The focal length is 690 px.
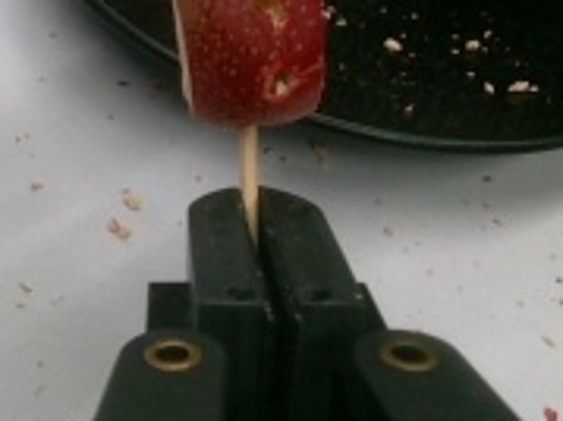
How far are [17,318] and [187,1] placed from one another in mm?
81

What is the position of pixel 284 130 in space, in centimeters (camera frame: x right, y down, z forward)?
(0.0, -2.1, 18.1)

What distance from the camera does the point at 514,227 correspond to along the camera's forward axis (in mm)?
181

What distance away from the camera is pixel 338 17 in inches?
7.78

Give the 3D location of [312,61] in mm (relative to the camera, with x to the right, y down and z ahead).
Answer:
(3, -18, 84)

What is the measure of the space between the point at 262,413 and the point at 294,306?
0.53 inches

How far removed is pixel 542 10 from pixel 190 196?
0.129m

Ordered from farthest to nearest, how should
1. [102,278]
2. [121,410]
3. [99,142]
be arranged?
[99,142] → [102,278] → [121,410]

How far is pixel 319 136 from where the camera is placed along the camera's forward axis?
0.182 metres

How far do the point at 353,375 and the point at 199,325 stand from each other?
0.018 metres

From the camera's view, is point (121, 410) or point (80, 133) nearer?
point (121, 410)

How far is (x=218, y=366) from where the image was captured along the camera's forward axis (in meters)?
0.068

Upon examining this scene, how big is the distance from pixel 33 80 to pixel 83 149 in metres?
0.026

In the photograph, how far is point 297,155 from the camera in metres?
0.177

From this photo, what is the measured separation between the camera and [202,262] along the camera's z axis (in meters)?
0.085

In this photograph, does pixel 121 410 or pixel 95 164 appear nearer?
pixel 121 410

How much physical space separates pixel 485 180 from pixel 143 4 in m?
0.100

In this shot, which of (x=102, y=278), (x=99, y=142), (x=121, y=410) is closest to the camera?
(x=121, y=410)

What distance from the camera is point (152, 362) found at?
6.9cm

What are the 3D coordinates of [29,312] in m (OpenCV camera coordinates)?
(-0.052, 0.021, 0.134)

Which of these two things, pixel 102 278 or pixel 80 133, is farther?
pixel 80 133

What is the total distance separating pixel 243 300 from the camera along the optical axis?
0.078 m

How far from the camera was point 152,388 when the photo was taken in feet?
0.211
